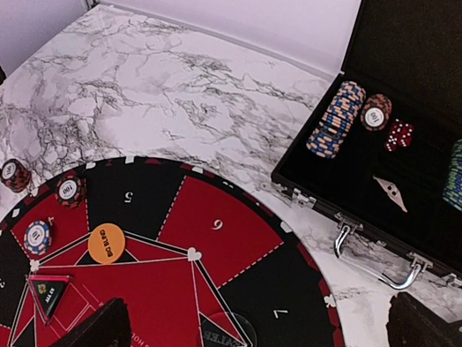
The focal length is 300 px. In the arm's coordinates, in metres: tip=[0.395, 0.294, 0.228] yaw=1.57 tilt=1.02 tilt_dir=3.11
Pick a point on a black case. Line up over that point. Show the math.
Black case: at (453, 51)
Where the gripper would land: (250, 330)
Error right in the image ≈ 0.252 m
Error up in the image ≈ 0.274 m
Image right, in the arm's axes = (cos(yaw), sin(yaw)) = (cos(1.57), sin(1.57)) = (0.001, 1.000)
Image up, in the arm's axes = (-sin(yaw), cos(yaw)) = (-1.000, 0.001)
Move = error right · image right + error up · image up = 0.252 · (0.001, 1.000) + 0.274 · (-1.000, 0.001) = (-0.274, 0.252) m
Target = tip + move = (0.395, 0.294) + (-0.274, 0.252) = (0.121, 0.546) m
Length of the move = √((-0.274)² + 0.252²) = 0.372 m
Lined up already (within 0.02 m)? 0.372 ≥ 0.02, so no
